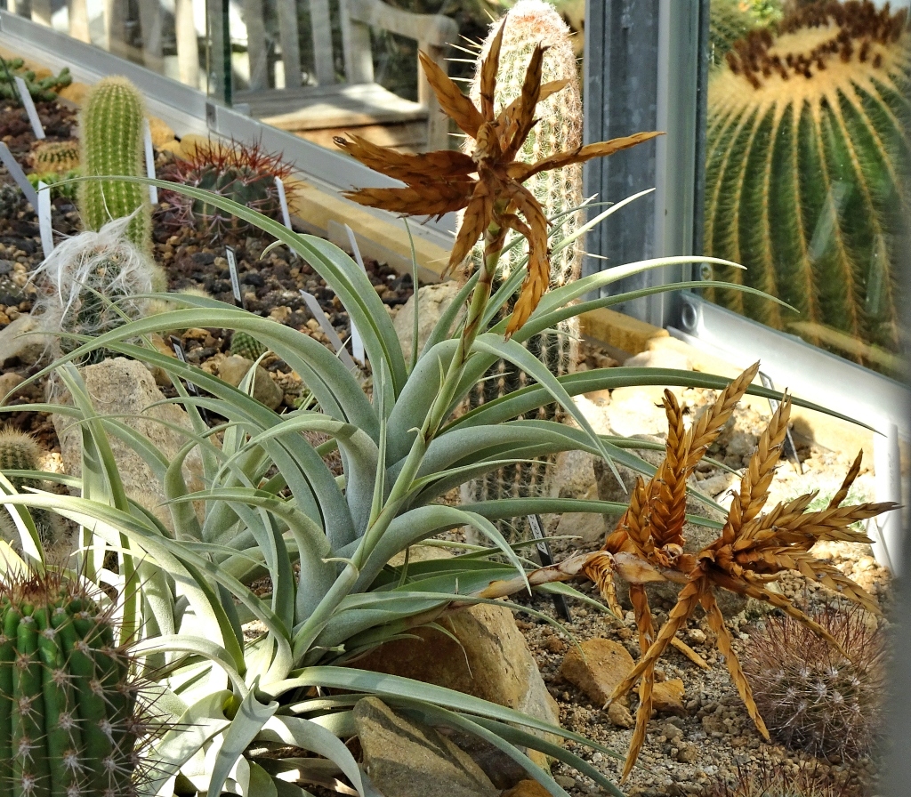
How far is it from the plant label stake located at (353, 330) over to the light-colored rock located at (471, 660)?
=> The distance is about 0.54 m.
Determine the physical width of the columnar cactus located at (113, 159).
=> 0.08 m
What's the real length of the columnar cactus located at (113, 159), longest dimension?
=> Around 0.25 m long.
